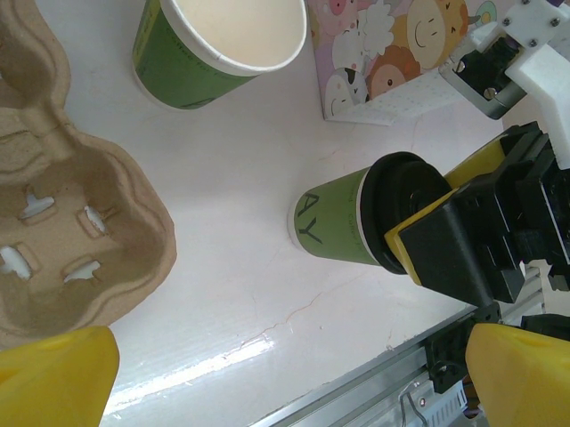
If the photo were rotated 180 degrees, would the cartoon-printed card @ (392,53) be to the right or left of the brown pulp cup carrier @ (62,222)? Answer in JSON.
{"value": "left"}

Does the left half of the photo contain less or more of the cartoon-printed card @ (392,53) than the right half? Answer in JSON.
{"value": "less"}

